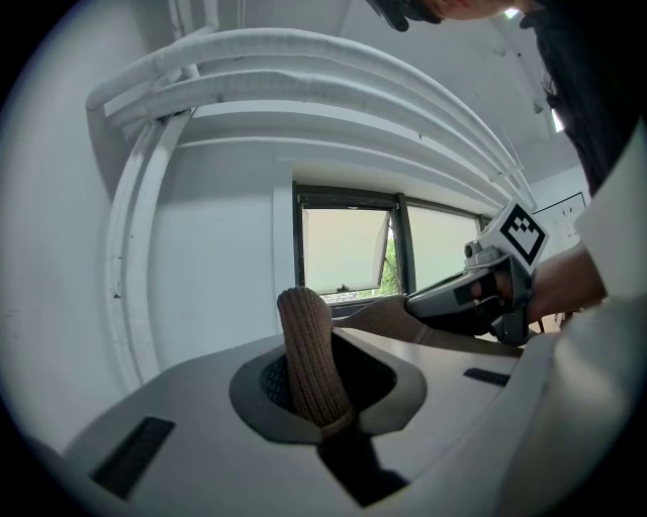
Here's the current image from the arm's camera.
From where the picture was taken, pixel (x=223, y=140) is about 0.67 metres away.
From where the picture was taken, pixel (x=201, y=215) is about 0.63 metres away.
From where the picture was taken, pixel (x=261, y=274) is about 0.67 metres away.
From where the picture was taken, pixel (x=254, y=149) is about 0.71 metres away.
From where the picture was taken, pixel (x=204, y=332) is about 0.58 metres away.
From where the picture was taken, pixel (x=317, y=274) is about 1.28 metres away.
